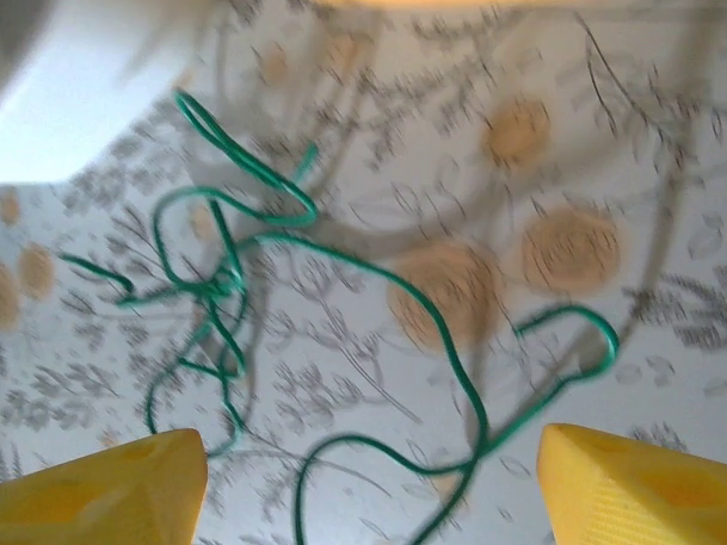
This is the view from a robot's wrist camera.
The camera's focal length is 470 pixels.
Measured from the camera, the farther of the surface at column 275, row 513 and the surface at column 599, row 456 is the surface at column 275, row 513.
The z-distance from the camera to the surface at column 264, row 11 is 172 mm.
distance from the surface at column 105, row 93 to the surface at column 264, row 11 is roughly 65 mm
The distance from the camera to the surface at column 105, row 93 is 164 mm.
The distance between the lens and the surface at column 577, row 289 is 139 mm.
